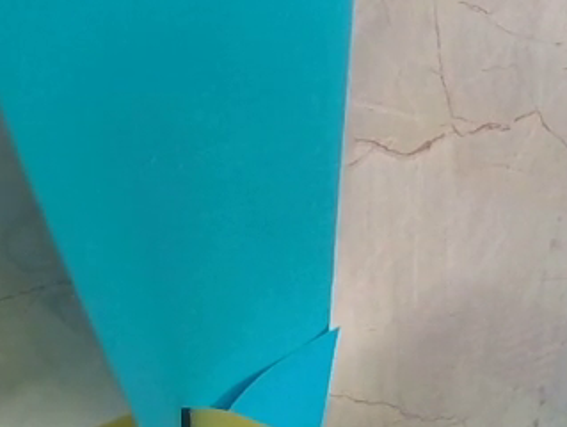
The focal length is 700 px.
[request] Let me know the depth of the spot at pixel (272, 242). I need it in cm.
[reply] 12.6cm from the camera.
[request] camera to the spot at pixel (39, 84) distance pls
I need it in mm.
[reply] I'd say 86mm.
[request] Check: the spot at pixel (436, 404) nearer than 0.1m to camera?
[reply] nope
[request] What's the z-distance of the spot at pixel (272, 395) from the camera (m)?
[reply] That's 0.138m.
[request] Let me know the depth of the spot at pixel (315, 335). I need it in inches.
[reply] 5.7in.
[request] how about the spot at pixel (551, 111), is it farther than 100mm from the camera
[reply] yep
